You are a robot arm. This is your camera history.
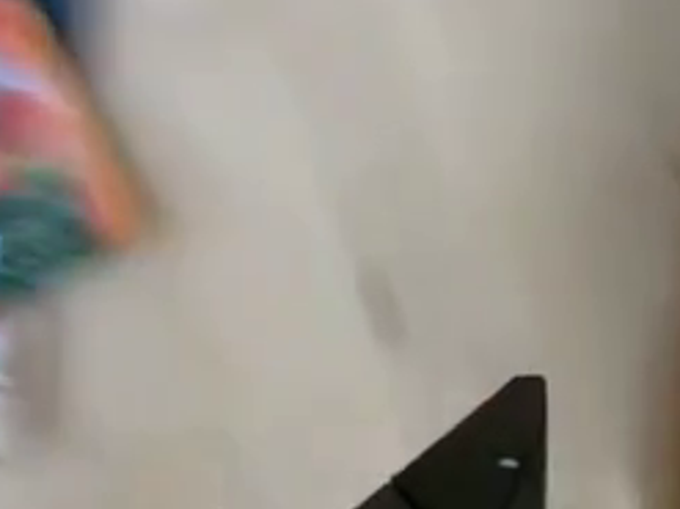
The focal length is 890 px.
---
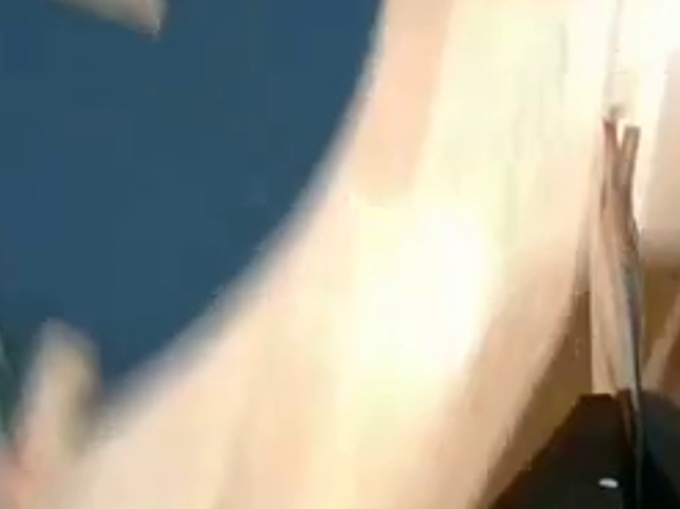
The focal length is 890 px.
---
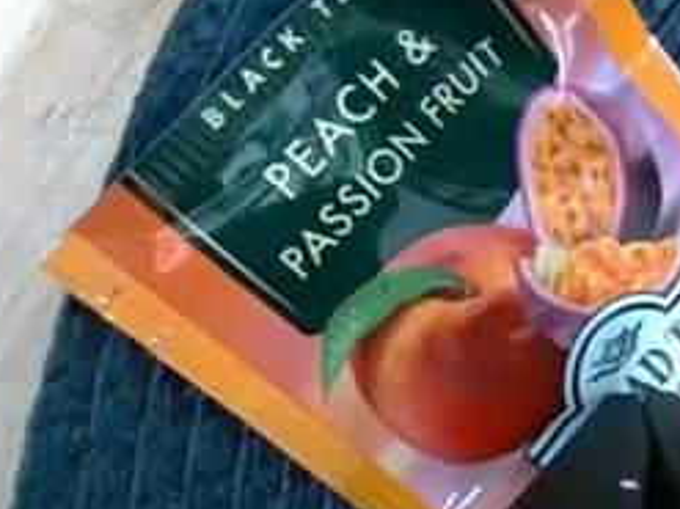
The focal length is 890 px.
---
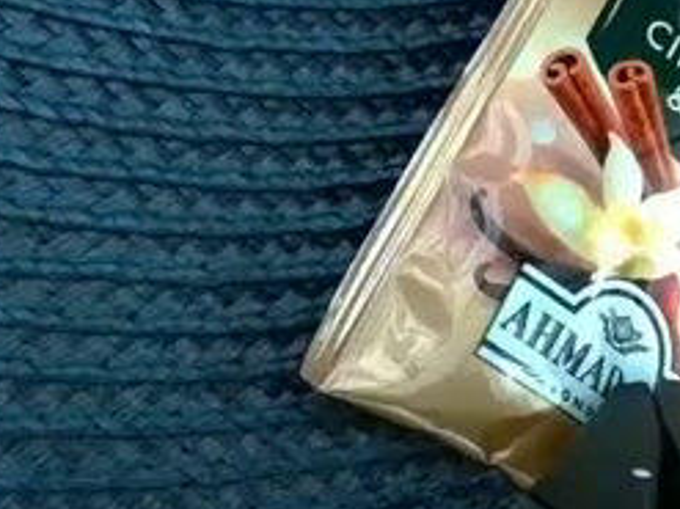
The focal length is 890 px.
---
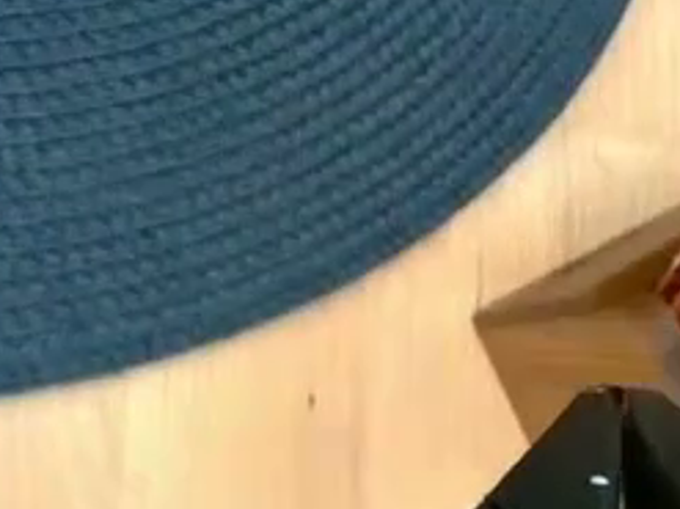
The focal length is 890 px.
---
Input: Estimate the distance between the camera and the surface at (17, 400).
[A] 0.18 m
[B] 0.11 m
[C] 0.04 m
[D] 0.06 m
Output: A
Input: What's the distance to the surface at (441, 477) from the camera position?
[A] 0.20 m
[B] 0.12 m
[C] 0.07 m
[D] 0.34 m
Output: A
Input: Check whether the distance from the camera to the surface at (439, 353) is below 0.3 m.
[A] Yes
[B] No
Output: A
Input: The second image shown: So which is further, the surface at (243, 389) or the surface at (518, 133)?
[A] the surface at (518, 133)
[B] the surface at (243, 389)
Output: A
